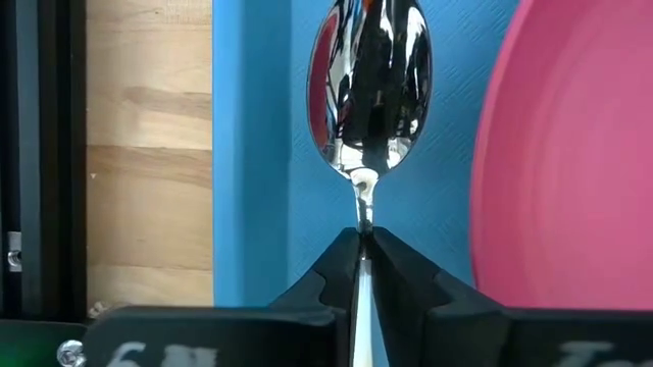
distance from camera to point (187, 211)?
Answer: I'd say 11.5 cm.
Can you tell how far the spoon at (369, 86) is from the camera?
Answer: Approximately 8.7 cm.
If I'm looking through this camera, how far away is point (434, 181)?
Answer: That's 10.9 cm.
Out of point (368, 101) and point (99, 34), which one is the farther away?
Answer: Point (99, 34) is further.
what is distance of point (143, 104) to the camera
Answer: The camera is 11.2 cm from point (143, 104).
